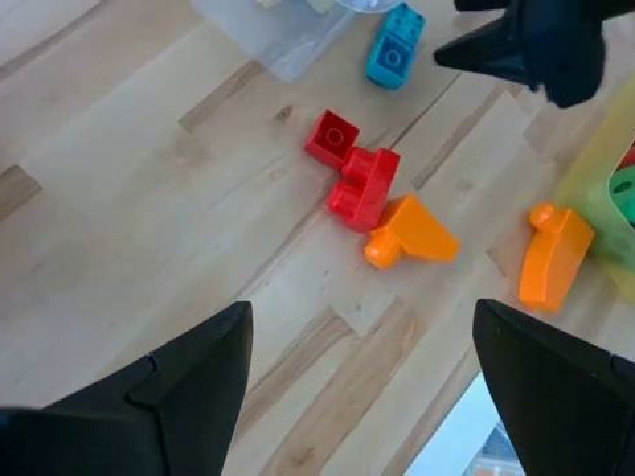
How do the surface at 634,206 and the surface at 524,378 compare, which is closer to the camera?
I'd say the surface at 524,378.
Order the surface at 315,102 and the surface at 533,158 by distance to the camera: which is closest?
Looks like the surface at 315,102.
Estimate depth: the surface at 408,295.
Maybe 36.6 cm.
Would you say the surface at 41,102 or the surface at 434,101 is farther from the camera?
Looks like the surface at 434,101.
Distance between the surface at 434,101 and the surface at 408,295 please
~18.0 cm
